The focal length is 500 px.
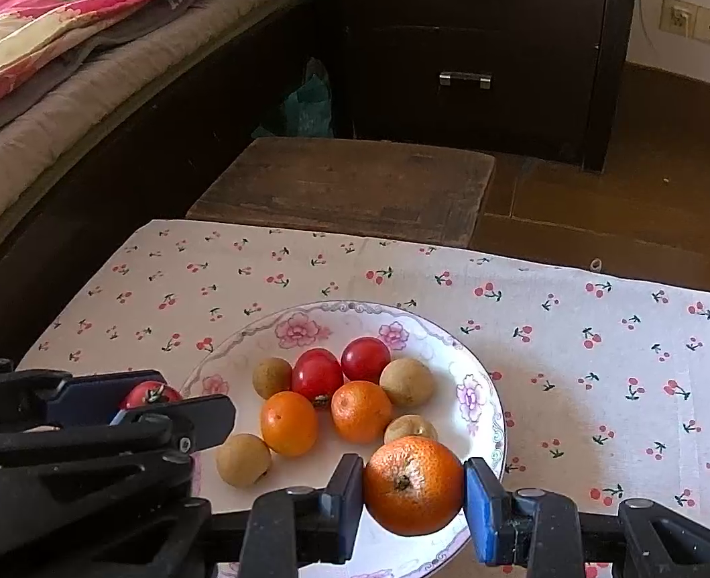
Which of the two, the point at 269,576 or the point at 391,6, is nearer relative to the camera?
the point at 269,576

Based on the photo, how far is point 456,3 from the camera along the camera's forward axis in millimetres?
749

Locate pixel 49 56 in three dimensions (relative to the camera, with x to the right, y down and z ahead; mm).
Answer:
(-313, -244, 400)

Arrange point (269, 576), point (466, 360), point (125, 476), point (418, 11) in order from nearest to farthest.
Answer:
point (269, 576) → point (125, 476) → point (466, 360) → point (418, 11)

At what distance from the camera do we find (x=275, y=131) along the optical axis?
0.850 m

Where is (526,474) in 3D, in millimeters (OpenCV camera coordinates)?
(94, 101, 250)

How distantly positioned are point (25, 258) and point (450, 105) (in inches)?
29.98

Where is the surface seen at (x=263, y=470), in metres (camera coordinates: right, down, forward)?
(-0.051, 0.097, 0.256)

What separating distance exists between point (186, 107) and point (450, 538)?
1.917 ft

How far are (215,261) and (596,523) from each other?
1.266 ft

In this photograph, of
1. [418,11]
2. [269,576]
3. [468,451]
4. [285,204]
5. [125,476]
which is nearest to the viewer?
[269,576]

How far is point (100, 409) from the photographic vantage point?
164 millimetres

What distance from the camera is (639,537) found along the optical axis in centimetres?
6.6

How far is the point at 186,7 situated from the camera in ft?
1.838

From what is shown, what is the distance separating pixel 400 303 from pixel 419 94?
2.191 ft

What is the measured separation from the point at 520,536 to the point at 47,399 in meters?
0.150

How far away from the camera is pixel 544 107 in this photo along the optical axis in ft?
2.728

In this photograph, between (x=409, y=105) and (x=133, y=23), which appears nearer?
(x=133, y=23)

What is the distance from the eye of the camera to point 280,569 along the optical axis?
66 millimetres

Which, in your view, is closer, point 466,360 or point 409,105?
point 466,360

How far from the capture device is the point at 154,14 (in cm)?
52.7

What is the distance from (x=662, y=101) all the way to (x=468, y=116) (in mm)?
580

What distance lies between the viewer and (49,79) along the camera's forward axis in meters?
0.411
